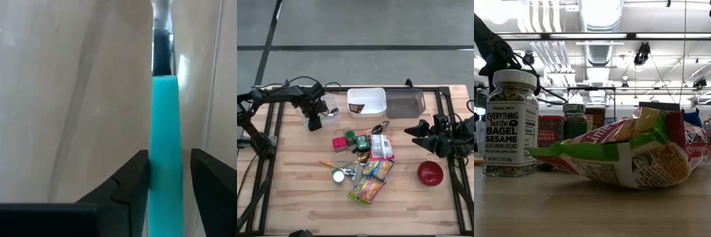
The straight-line distance between the teal-handled utensil at [164, 145] and the surface at [14, 177] is 8.3 cm.
The surface at [124, 69] lies at roughly 11.2 cm from the camera.
Comparing the teal-handled utensil at [164, 145] with the surface at [224, 207], the object at greater depth is the teal-handled utensil at [164, 145].
The distance between the lens and the surface at [106, 59] is 11.1 cm.
By my estimate, the surface at [215, 10] is 10.5 cm from the camera.
From the viewpoint of this photo, the surface at [105, 139] is 11.8 cm away.
